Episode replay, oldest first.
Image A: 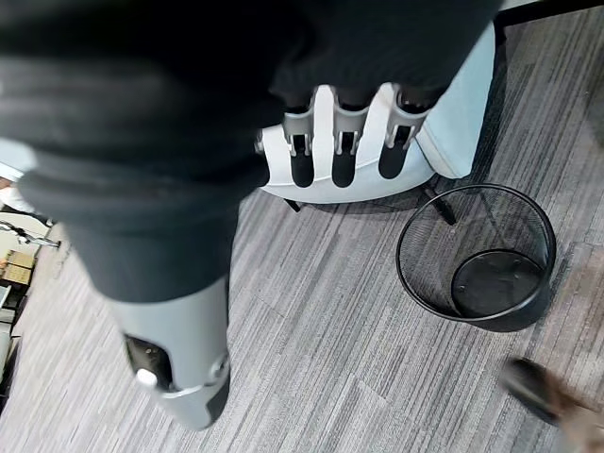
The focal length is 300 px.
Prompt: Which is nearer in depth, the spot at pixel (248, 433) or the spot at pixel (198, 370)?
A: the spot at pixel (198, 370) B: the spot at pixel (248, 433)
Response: A: the spot at pixel (198, 370)

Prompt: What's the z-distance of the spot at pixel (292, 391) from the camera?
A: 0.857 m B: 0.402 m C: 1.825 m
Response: A: 0.857 m

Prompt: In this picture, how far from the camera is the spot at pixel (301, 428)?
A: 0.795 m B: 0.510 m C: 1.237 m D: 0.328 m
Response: A: 0.795 m

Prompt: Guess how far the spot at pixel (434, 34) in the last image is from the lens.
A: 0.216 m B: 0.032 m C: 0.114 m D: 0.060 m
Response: D: 0.060 m

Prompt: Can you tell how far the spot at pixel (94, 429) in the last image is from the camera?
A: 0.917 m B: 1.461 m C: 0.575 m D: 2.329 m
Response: B: 1.461 m

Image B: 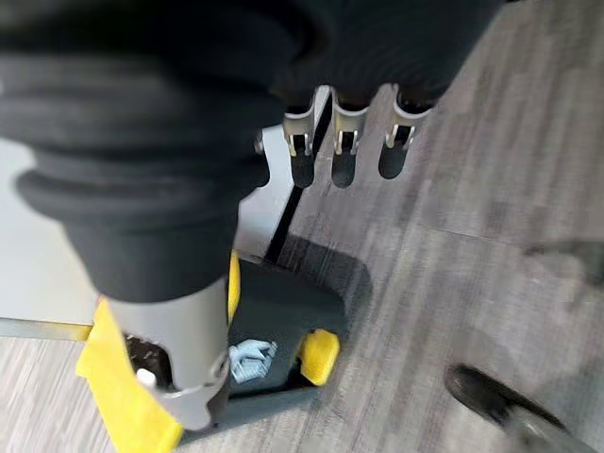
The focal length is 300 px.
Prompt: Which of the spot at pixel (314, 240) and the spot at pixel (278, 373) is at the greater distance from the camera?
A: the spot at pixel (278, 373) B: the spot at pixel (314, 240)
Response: B: the spot at pixel (314, 240)

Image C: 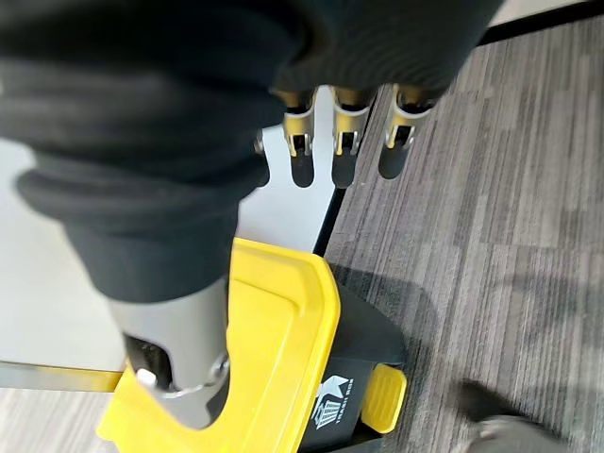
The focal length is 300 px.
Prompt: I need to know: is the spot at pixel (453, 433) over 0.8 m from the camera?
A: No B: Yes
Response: A: No

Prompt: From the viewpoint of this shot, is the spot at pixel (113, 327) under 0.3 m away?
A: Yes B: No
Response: B: No

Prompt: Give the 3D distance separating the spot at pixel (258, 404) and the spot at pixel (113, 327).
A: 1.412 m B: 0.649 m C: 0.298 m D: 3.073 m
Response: C: 0.298 m

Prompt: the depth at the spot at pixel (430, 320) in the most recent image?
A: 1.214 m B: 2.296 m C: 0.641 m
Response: C: 0.641 m

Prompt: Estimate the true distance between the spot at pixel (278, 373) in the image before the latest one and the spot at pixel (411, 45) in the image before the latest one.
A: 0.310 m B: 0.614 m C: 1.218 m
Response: B: 0.614 m

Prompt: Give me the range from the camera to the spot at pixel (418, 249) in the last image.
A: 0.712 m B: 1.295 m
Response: A: 0.712 m

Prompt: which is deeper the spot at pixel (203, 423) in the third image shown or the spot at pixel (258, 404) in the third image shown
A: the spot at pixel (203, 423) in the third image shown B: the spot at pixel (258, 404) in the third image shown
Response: B: the spot at pixel (258, 404) in the third image shown

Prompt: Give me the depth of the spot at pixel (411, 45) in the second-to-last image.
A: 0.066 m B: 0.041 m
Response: A: 0.066 m

